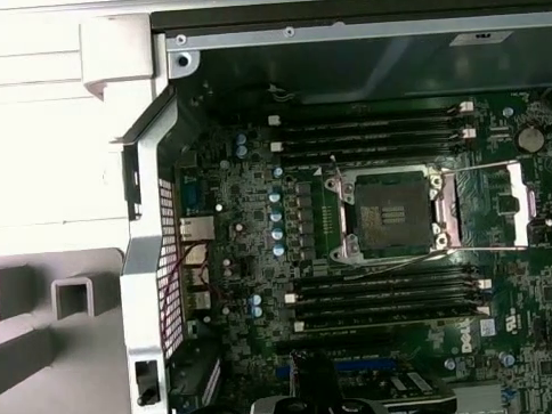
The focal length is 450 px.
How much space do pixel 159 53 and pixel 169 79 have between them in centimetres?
1.3

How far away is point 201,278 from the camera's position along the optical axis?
33.3 centimetres

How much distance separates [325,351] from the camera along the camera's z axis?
1.138ft

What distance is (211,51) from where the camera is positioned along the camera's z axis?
8.27 inches

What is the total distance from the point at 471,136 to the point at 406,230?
0.086 metres

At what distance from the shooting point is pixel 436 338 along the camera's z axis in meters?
0.349

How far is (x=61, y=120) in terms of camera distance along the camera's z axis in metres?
0.374

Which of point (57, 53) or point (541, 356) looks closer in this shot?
point (541, 356)

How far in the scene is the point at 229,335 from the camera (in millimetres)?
349

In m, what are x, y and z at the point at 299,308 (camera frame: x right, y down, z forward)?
(0.018, 0.077, 0.341)

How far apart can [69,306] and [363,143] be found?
257 millimetres

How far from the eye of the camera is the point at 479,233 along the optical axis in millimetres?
352

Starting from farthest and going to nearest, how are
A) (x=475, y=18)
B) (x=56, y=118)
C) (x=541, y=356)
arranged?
(x=56, y=118) > (x=541, y=356) > (x=475, y=18)

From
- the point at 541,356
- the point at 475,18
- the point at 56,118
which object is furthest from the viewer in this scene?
the point at 56,118

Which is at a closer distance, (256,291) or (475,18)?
(475,18)

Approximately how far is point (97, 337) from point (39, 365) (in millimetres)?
46

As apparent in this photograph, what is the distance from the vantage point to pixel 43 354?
0.352 meters

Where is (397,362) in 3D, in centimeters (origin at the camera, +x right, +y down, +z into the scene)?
(9.3, 11.9, 34.2)

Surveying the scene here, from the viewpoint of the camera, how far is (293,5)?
20.7 cm

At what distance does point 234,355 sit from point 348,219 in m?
0.137

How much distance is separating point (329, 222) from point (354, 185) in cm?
3.5

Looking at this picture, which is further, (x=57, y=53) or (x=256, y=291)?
(x=57, y=53)

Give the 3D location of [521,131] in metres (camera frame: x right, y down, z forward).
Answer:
(0.192, -0.059, 0.350)
